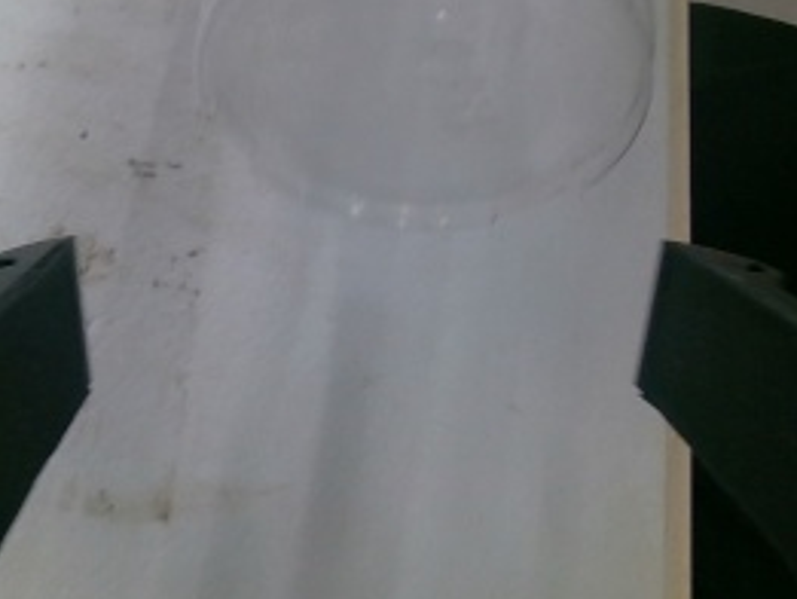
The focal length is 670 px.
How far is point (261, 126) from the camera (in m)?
0.21
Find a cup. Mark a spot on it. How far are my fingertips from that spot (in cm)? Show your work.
Where the fingertips would meet: at (359, 306), depth ≈ 11.4 cm
Cup: at (425, 65), depth ≈ 21.3 cm
Forward = object depth - fingertip depth = 21.3 - 11.4 = 9.9 cm
Right of the fingertips ≈ 3.0 cm
Down from the fingertips ≈ -7.1 cm
Total distance = sqrt(forward^2 + right^2 + down^2) = sqrt(9.9^2 + 3.0^2 + (-7.1)^2) = 12.5 cm
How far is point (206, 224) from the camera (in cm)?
19.9
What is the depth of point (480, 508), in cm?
18.7
